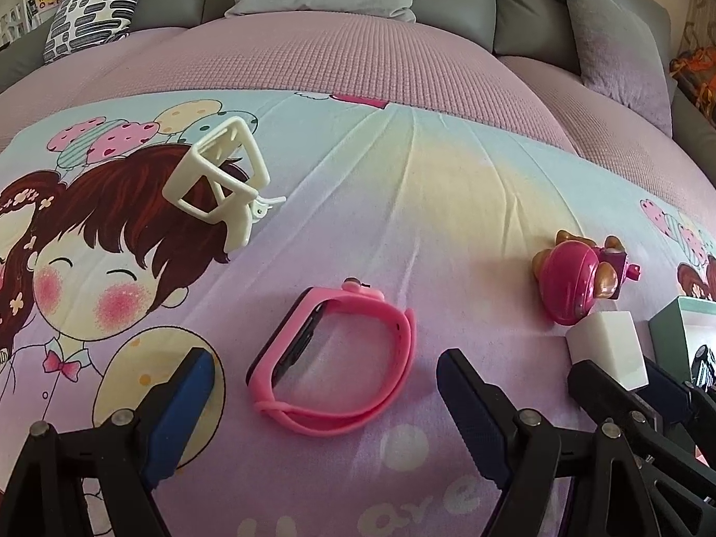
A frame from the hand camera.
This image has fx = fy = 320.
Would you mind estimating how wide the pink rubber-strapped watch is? Around 4.8 cm.
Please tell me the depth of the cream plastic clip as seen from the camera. Around 13.5 cm.
